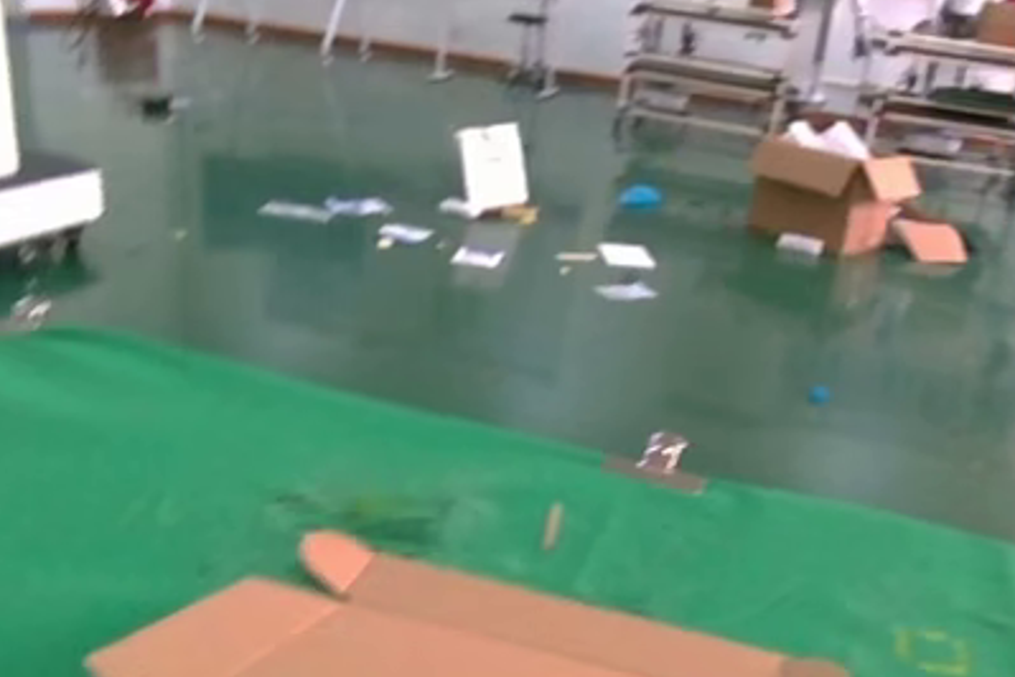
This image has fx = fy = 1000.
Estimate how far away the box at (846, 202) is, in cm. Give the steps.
Actual span ≈ 60.6 cm
Endpoints: (754, 186), (897, 211)
Span in the image = √((897 − 754)² + (211 − 186)²) = 145 px
Distance = focal length × actual span / span in the image = 1000 × 60.6 / 145 = 417.9 cm
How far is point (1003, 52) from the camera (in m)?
5.927
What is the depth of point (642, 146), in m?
5.583
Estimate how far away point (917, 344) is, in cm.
360.3
